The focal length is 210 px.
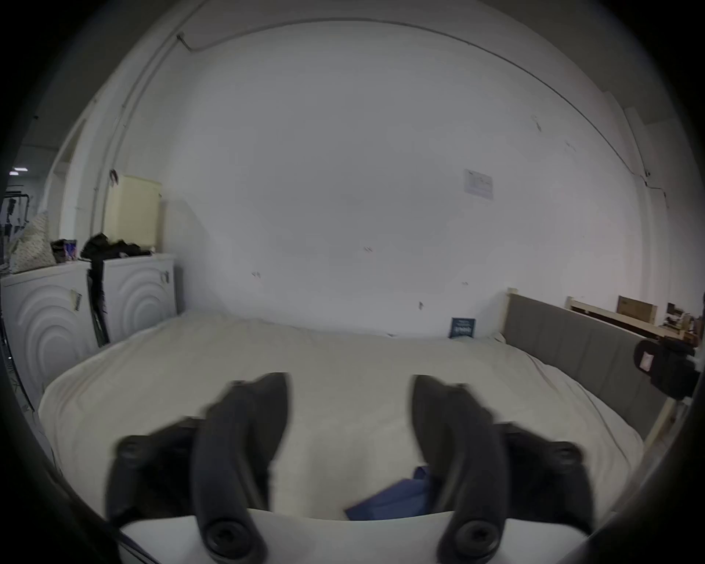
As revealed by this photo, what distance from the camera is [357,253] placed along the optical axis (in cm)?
110.5

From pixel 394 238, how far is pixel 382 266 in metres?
0.17

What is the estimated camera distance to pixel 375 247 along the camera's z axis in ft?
3.61

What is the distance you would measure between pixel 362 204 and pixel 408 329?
0.74 meters

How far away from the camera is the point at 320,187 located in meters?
1.04

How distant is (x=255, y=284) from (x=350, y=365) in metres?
0.68

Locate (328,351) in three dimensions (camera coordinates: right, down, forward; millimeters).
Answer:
(-112, 314, 924)

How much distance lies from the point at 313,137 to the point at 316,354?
1.15m

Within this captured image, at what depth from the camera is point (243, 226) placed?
1013 millimetres

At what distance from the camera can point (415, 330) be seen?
1.14 m

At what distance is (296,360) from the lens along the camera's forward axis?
2.648ft

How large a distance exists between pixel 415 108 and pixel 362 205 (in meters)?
0.73

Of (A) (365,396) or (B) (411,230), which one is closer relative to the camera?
(A) (365,396)

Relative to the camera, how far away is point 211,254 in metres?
0.99

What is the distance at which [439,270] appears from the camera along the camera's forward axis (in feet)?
3.52

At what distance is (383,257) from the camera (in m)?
1.11

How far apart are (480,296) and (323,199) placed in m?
1.06

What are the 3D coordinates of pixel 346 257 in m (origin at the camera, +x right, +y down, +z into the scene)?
(-0.032, -0.138, 1.108)

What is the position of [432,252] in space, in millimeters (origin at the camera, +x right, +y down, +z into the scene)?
(426, -164, 1060)
